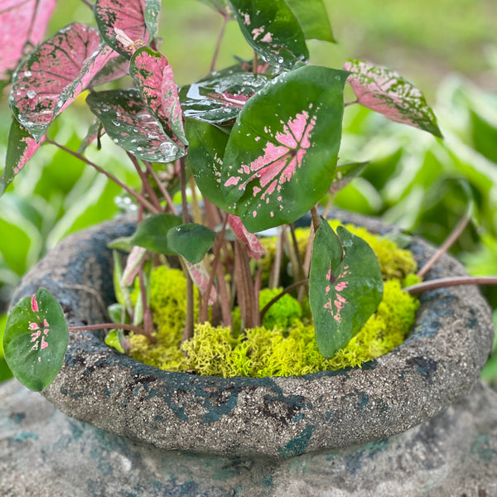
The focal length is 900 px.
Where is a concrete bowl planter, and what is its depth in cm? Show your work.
Location: (266, 398)
Edge pixels: (67, 362), (475, 382)
Apparent size = √((475 − 67)² + (382 − 362)²) = 408 px
Actual size ≈ 34.6 cm
Depth = focal length × actual size ÷ apparent size = 900 × 34.6 ÷ 408 = 76.3 cm
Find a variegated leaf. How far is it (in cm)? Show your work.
Location: (284, 147)
Edge pixels: (248, 228), (324, 67)
Apparent size = √((324 − 248)² + (228 − 67)²) = 178 px
Actual size ≈ 13.3 cm
Depth = focal length × actual size ÷ apparent size = 900 × 13.3 ÷ 178 = 67.2 cm
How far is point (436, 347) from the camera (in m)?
0.807
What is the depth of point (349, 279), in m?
0.758
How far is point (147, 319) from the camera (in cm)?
92.9
